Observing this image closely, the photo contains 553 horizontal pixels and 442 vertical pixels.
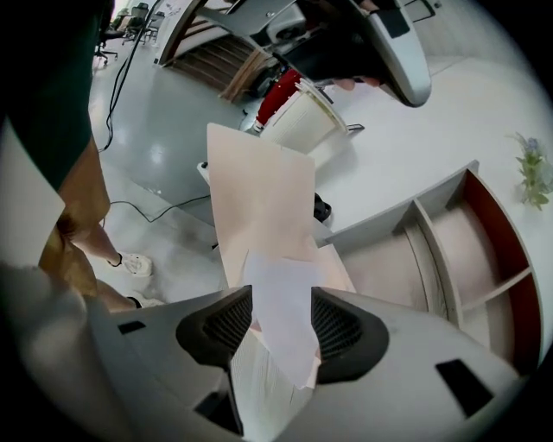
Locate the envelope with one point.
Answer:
(260, 191)

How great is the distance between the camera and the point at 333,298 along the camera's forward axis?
0.07m

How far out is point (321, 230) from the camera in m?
0.39

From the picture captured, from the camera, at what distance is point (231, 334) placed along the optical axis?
6.6cm

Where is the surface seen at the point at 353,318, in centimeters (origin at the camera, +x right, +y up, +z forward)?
(3.8, -5.0, 5.1)

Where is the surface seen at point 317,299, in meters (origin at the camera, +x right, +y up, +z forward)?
(0.029, -0.058, 0.085)

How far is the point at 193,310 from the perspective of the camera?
1.95 inches

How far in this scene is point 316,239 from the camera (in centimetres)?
37.6

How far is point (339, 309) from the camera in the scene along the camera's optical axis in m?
0.06

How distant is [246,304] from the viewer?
9.1 cm

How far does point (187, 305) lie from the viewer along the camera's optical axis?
0.05 meters

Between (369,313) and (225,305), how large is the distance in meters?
0.08

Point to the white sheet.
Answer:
(276, 332)
